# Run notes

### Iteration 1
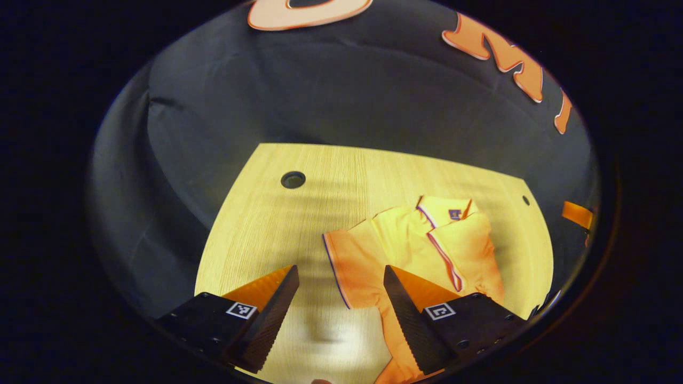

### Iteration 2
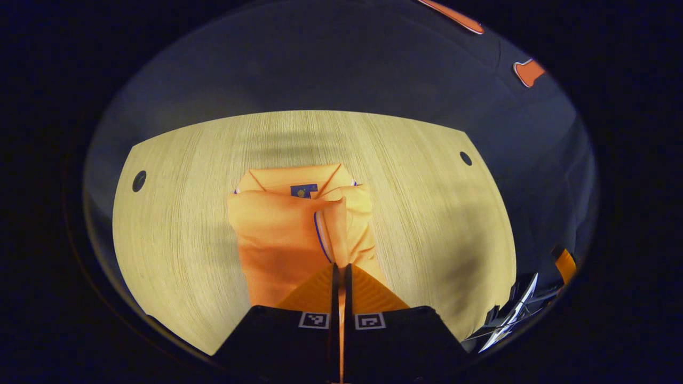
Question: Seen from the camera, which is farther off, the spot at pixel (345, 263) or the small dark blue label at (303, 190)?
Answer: The small dark blue label at (303, 190).

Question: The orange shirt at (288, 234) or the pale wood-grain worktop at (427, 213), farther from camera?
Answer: The pale wood-grain worktop.

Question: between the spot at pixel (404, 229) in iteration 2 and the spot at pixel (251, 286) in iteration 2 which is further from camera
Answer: The spot at pixel (404, 229) in iteration 2.

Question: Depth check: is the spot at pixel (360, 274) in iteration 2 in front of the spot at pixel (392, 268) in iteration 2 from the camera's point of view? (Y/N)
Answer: Y.

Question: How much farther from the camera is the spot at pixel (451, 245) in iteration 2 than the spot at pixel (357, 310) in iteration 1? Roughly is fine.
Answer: 7 cm.

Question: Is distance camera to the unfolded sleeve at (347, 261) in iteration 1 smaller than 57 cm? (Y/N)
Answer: Y.

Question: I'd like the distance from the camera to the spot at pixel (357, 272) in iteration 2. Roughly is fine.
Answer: Approx. 13 cm.

